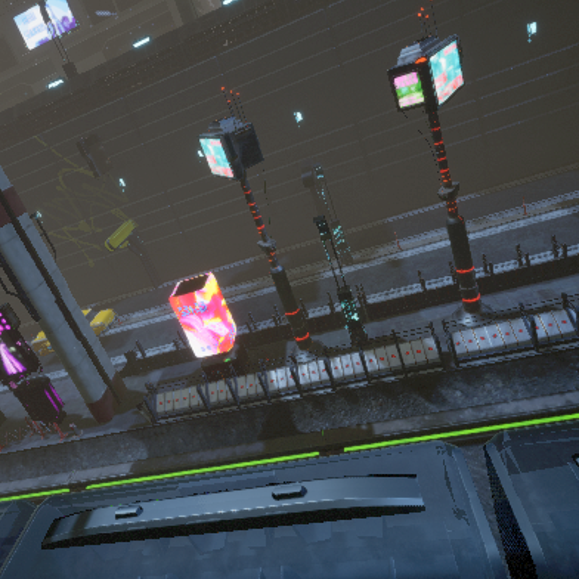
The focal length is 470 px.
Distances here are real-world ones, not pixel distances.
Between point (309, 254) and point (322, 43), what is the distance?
445 inches

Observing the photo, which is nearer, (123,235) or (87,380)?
(87,380)

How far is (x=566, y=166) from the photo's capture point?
27.6 meters

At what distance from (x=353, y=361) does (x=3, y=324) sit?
13.9 metres

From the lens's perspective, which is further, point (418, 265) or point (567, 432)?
point (418, 265)

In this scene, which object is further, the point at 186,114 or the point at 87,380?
the point at 186,114

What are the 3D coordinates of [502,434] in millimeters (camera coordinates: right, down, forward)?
(5946, 4146, 14868)

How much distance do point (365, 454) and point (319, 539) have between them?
7.59 meters

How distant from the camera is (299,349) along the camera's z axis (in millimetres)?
19417

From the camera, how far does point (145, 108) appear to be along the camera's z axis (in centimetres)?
2636

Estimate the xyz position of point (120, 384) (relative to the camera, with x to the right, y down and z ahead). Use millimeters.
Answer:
(-7697, 4278, 20484)

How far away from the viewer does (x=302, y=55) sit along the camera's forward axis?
2505 centimetres

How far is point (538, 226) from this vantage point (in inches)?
900

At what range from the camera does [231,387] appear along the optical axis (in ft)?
56.6

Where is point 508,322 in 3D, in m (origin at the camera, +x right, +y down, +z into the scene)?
(6.83, 1.02, 16.50)

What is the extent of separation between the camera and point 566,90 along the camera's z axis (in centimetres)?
2586

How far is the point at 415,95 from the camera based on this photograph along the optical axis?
1393 centimetres

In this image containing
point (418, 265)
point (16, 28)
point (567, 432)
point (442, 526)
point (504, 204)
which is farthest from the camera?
point (16, 28)

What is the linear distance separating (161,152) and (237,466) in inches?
761

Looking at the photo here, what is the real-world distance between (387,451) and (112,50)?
1536 inches

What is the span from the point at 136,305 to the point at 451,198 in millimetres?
20847

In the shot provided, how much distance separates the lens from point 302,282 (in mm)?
25222

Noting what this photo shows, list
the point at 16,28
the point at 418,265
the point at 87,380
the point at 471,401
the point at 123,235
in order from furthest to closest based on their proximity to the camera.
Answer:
the point at 16,28, the point at 123,235, the point at 418,265, the point at 87,380, the point at 471,401
